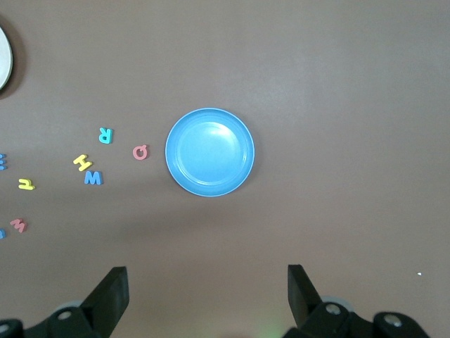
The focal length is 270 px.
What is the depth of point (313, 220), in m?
0.642
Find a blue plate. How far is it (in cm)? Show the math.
Location: (209, 147)
Edge pixels: (178, 120), (241, 183)
Size in pixels = sqrt((241 - 178)^2 + (183 - 120)^2) = 89 px
Actual size ≈ 19.6 cm
Distance = focal length * actual size / size in pixels = 270 * 19.6 / 89 = 59.5 cm
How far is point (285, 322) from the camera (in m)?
0.683
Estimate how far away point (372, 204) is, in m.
0.633
